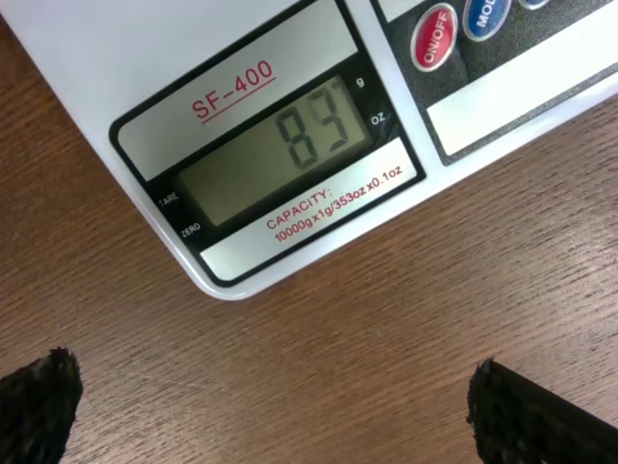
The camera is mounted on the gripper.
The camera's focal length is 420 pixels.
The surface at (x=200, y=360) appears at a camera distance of 15 centimeters.
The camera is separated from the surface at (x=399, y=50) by 11 centimeters.
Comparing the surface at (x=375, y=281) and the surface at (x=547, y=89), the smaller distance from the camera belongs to the surface at (x=547, y=89).
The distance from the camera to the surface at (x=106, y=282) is 14 centimeters.
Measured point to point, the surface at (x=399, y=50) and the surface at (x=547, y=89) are 4 centimeters apart.
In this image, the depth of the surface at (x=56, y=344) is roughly 14 centimeters.
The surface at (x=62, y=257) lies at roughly 13 centimeters from the camera.
